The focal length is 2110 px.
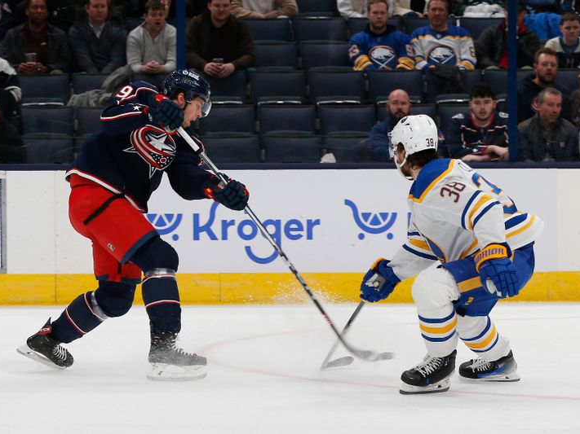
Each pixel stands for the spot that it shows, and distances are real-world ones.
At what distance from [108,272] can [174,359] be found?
55 centimetres

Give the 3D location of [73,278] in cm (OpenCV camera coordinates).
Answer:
(-122, 35, 1187)

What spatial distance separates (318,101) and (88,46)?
4.69 feet

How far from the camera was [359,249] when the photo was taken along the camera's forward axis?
12072 millimetres

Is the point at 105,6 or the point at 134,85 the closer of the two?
the point at 134,85

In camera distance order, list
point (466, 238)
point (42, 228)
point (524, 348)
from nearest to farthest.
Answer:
point (466, 238) < point (524, 348) < point (42, 228)

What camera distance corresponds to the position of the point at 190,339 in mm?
9600

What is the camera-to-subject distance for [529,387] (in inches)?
278

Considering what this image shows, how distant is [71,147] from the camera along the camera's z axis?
39.1 ft

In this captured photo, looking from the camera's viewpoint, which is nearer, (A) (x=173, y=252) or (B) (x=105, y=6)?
(A) (x=173, y=252)

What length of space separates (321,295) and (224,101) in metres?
1.29

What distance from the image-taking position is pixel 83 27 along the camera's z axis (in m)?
12.7

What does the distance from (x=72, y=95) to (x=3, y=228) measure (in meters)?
0.96

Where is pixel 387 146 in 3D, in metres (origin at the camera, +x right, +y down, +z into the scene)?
(0.57, -0.41, 12.29)

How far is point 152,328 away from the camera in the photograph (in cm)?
732

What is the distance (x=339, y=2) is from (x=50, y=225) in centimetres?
312

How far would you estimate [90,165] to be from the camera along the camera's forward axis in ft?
24.9

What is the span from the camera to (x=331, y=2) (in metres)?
14.1

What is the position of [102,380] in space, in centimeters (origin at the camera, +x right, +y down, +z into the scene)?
(-66, 58, 742)

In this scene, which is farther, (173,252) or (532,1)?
(532,1)

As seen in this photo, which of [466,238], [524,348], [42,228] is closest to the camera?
[466,238]

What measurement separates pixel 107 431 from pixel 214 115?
6.53 meters

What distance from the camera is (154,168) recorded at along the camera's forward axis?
7.75 metres
